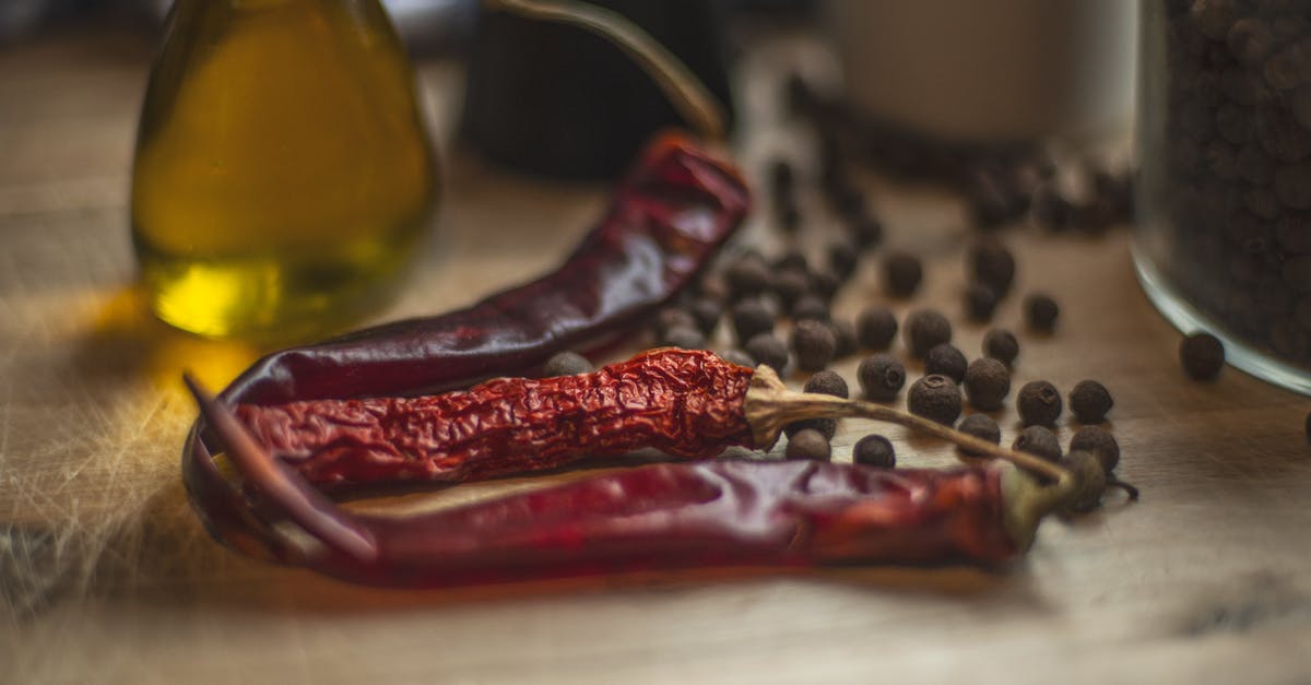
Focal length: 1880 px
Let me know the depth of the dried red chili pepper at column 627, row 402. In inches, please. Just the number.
10
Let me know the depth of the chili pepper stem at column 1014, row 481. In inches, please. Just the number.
9
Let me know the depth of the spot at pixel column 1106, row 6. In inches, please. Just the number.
12
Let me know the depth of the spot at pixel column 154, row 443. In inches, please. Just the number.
10
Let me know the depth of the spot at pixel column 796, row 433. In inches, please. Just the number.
10
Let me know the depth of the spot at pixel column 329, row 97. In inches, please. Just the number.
10
